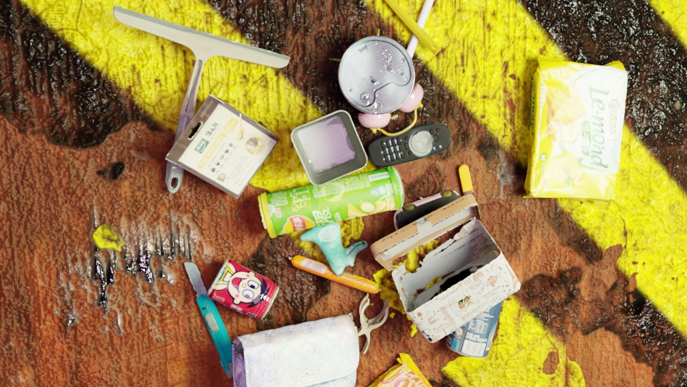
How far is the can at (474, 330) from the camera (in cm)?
106.0
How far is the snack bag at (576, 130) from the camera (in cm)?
104.4
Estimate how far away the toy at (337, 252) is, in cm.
101.4
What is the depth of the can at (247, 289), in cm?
97.9
